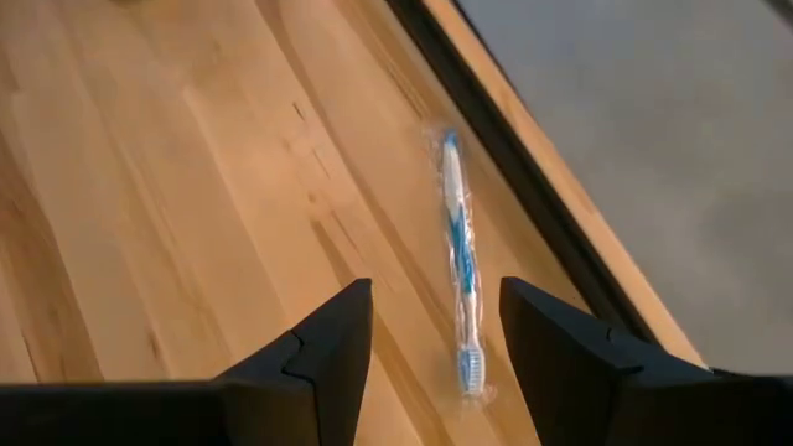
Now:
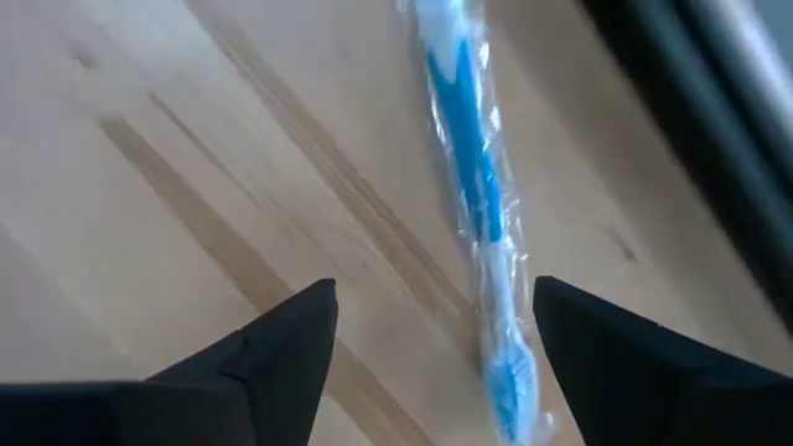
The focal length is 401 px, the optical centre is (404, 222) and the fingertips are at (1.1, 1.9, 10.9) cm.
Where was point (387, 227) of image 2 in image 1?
[418, 278]
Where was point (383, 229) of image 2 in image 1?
[416, 279]
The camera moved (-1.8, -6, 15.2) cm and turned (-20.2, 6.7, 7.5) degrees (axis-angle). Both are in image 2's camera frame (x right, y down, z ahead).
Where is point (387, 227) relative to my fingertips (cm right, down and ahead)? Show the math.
Match in image 1: (418, 278)
Lens distortion: small
With the camera's turn undone = (418, 278) rotated by (20.2, -6.7, -7.5) degrees = (368, 136)
Disparity in y = 136 − 227 = -91 px
Pixels from centre = 136 − 222 = -86 px
Depth = (focal length × move down − pixels from centre × move ahead) ÷ disparity = (401 × (-6) − (-86) × 15.2) ÷ (-91) = (-2406 − (-1307.2)) ÷ (-91) = -1098.8 ÷ (-91) = 12.1 cm
Right of the camera = (x − centre x) × depth ÷ focal length = (387 − 404) × 12.1 ÷ 401 = -0.5 cm
Down from the camera = (y − centre y) × depth ÷ focal length = (227 − 222) × 12.1 ÷ 401 = 0.2 cm
From the fingertips = (right, down, depth) − fingertips = (-0.5, 0.2, 12.1) − (1.1, 1.9, 10.9) = (-1.6, -1.7, 1.2) cm
If I closed now, would that point be between the fingertips? no
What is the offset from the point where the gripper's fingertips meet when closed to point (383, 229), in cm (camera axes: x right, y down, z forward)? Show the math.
Match in image 1: (416, 279)
Lens distortion: small
With the camera's turn undone = (416, 279) rotated by (20.2, -6.7, -7.5) degrees = (367, 137)
Disparity in y = 137 − 229 = -92 px
Pixels from centre = 137 − 222 = -85 px
Depth = (focal length × move down − pixels from centre × move ahead) ÷ disparity = (401 × (-6) − (-85) × 15.2) ÷ (-92) = (-2406 − (-1292)) ÷ (-92) = -1114 ÷ (-92) = 12.1 cm
Right of the camera = (x − centre x) × depth ÷ focal length = (383 − 404) × 12.1 ÷ 401 = -0.6 cm
Down from the camera = (y − centre y) × depth ÷ focal length = (229 − 222) × 12.1 ÷ 401 = 0.2 cm
From the fingertips = (right, down, depth) − fingertips = (-0.6, 0.2, 12.1) − (1.1, 1.9, 10.9) = (-1.7, -1.7, 1.2) cm
If I closed now, would that point be between the fingertips? no
